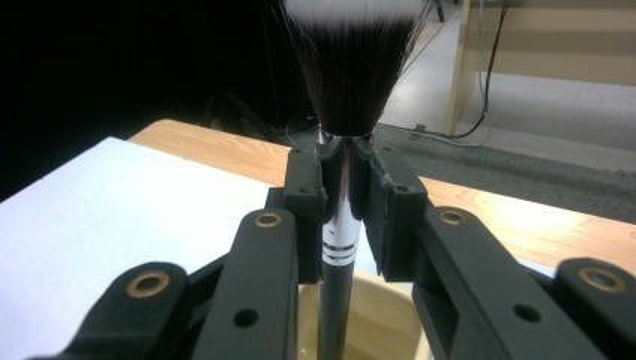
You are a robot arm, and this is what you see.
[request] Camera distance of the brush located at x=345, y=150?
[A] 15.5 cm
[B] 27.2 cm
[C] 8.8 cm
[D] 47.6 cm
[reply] C
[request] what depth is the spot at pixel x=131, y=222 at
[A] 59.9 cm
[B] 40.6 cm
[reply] B
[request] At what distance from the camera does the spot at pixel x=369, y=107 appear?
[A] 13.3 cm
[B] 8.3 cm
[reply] B
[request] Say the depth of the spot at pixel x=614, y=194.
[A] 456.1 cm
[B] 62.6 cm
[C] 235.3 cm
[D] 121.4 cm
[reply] D
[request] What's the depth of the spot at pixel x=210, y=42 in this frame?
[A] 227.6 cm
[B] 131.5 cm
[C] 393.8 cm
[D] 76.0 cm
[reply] B
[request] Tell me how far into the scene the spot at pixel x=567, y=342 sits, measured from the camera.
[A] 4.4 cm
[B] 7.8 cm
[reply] A
